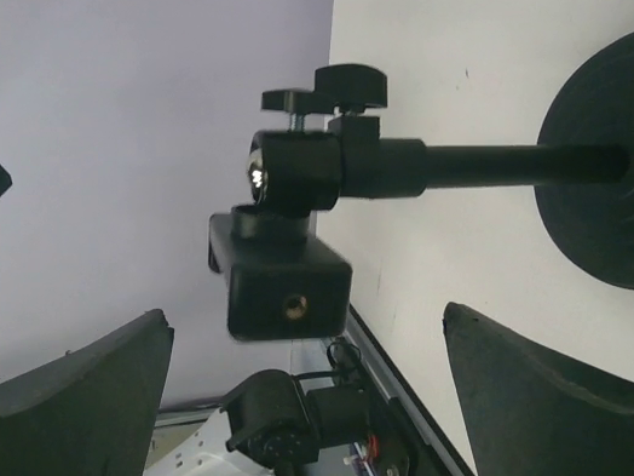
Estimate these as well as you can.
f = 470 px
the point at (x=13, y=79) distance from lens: 56.9 cm
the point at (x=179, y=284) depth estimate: 73.6 cm
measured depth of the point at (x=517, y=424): 9.6 cm
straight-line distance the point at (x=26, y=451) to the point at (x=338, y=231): 53.1 cm
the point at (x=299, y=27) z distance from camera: 64.0 cm
